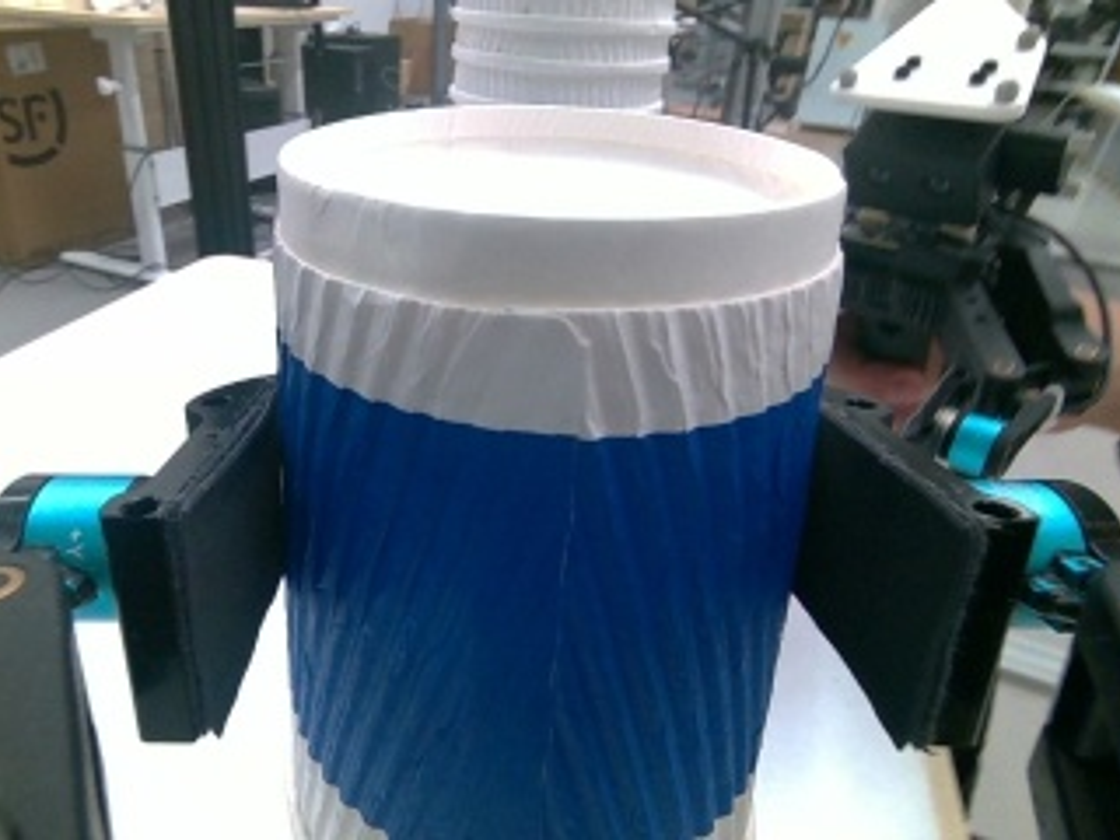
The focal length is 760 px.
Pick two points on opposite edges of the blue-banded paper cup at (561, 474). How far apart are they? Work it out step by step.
Actual span ≈ 5.6 cm
Endpoints: (288, 474), (806, 474)
Span in the image = 806 − 288 = 518 px
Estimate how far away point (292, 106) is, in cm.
277.0
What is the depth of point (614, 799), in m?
0.08
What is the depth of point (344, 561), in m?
0.08
